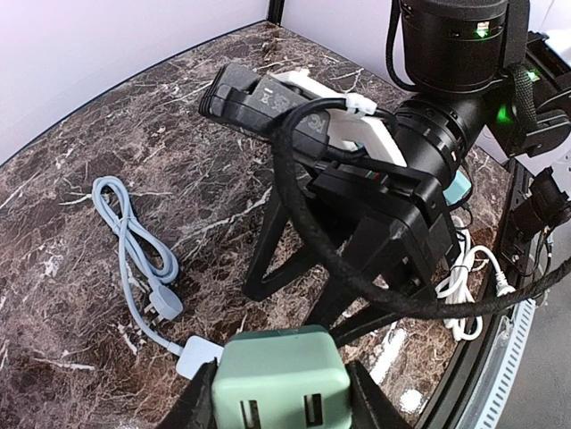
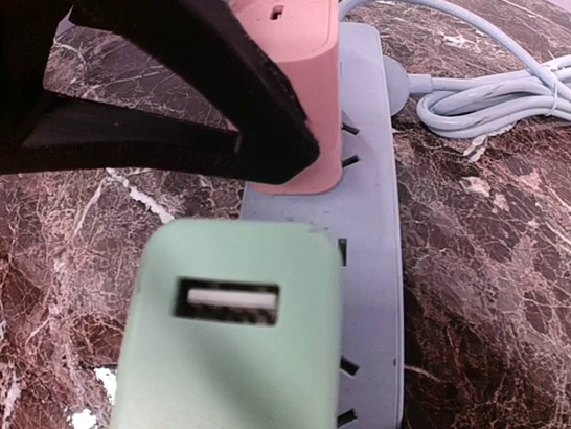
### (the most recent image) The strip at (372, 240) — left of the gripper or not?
No

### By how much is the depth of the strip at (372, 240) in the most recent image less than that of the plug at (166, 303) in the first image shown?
193 mm

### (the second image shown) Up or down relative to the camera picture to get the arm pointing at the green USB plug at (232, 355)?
Up

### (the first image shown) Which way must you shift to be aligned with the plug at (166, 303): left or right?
Left

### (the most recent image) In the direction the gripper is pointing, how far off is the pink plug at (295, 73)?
Around 6 mm

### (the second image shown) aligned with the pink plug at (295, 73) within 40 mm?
No

